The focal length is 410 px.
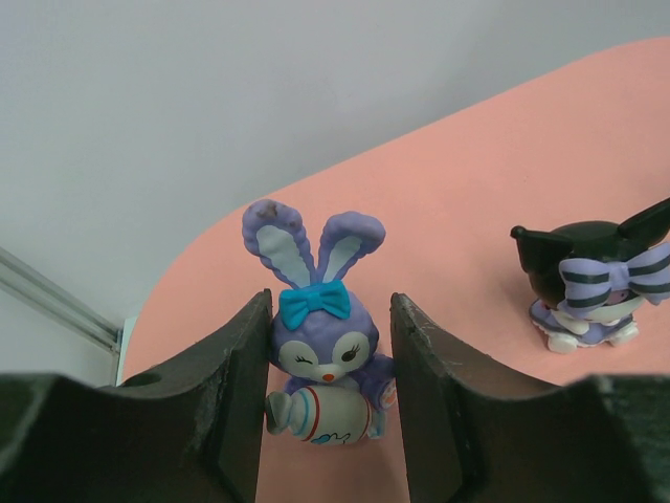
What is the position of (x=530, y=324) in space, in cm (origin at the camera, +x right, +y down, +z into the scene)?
(7.6, 2.8, 16.2)

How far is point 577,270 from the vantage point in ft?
0.384

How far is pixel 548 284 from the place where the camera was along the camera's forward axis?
5.18 inches

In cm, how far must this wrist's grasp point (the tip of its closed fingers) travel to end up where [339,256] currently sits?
3.4

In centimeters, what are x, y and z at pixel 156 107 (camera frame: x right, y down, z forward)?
(-19.8, -16.0, 44.1)

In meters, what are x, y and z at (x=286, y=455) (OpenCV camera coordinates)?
(-0.020, 0.076, 0.155)

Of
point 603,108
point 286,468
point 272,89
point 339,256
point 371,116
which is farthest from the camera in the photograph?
point 371,116

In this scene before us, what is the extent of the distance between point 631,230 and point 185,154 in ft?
1.551

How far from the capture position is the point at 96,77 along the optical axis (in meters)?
0.404

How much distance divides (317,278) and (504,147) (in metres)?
0.154

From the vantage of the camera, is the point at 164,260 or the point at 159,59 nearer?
the point at 159,59

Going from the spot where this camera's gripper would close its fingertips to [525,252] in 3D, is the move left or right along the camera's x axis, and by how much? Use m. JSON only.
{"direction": "right", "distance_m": 0.061}

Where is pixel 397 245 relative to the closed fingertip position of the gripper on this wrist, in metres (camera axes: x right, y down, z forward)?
(0.031, -0.022, 0.054)

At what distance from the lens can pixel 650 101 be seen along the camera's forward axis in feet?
0.711

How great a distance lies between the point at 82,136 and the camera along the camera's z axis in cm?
44.6

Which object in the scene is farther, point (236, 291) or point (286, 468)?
point (236, 291)

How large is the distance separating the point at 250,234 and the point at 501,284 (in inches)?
4.57

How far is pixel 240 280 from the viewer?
21.6 centimetres

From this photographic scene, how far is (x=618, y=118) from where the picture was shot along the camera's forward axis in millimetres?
215

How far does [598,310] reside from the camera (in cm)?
12.6

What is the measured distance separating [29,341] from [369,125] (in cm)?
54.4

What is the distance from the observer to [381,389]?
0.453ft

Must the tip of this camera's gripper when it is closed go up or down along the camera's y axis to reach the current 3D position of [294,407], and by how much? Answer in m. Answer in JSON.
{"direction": "down", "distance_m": 0.028}

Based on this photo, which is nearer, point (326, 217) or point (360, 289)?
point (360, 289)

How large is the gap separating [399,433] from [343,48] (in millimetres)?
411

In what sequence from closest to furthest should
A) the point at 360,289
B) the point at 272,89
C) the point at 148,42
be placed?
the point at 360,289
the point at 148,42
the point at 272,89

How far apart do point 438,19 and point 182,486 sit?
49.4 centimetres
